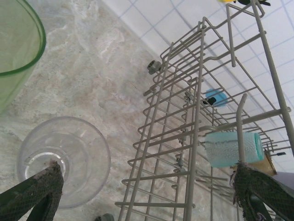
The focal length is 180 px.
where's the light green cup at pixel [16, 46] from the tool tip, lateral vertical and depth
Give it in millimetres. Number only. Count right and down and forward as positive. (-114, -52, +92)
